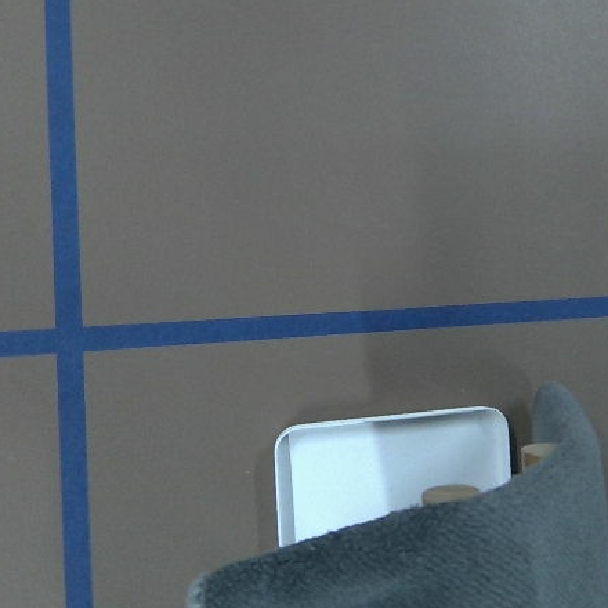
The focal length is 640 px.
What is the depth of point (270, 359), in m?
0.278
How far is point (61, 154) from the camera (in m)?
0.263
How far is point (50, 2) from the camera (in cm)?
26.5
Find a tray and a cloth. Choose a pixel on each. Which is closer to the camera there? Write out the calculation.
Tray: pixel (383, 470), depth ≈ 28.4 cm
Cloth: pixel (464, 558), depth ≈ 16.6 cm
Compare the depths: 16.6 < 28.4
Closer: cloth
